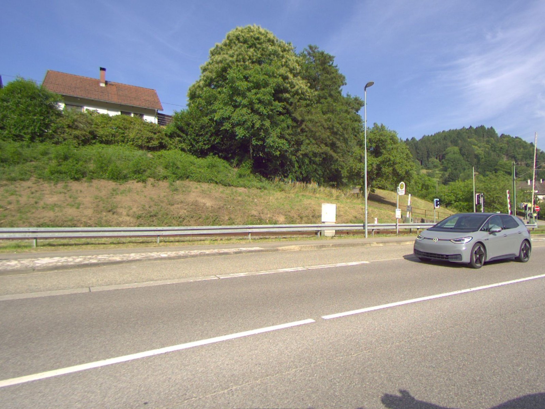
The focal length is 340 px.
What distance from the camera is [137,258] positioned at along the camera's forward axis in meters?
9.44

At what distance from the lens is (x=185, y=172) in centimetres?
2729

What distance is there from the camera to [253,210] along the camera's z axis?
26.4 meters

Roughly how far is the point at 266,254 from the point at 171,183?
55.4 ft

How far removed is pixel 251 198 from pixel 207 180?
154 inches

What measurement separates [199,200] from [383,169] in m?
22.7

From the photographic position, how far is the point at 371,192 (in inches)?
1929

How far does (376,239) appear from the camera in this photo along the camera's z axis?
15.6 meters

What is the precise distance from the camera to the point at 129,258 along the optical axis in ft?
30.5

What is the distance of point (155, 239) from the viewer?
1303 centimetres

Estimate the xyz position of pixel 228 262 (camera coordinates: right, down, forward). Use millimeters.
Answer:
(-1174, 1503, 9006)

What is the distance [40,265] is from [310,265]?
653 cm

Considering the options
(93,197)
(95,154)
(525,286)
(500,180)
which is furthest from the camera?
(500,180)

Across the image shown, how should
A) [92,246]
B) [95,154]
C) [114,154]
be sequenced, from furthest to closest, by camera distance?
[114,154], [95,154], [92,246]

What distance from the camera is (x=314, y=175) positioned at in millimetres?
36599

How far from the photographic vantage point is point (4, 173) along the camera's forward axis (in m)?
22.0

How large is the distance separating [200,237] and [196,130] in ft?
61.0

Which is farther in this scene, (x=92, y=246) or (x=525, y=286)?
(x=92, y=246)

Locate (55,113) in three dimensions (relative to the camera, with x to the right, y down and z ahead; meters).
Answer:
(-16.94, -6.82, 26.35)

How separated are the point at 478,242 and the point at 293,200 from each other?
19.8 m

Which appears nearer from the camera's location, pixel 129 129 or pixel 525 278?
pixel 525 278

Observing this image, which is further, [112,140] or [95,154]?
[112,140]

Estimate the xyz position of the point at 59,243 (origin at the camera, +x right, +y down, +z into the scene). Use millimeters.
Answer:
(-7158, 1267, 11320)
